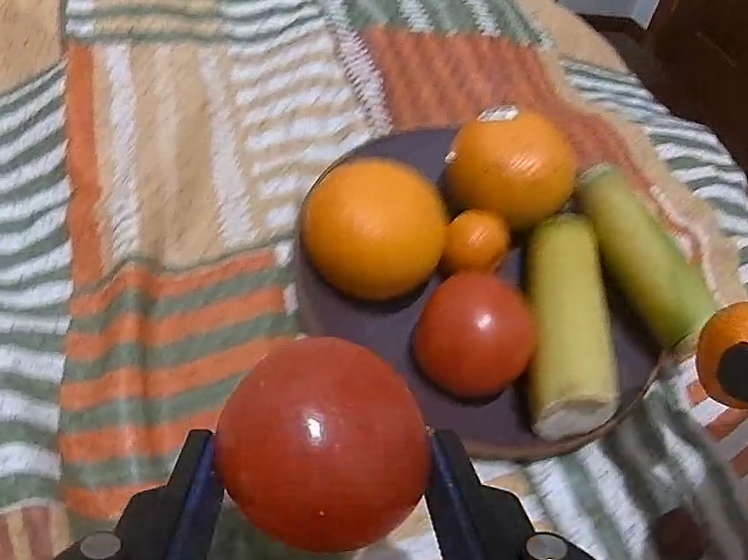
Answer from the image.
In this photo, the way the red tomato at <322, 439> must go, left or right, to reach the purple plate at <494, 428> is right.
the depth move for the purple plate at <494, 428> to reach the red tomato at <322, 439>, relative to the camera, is closer
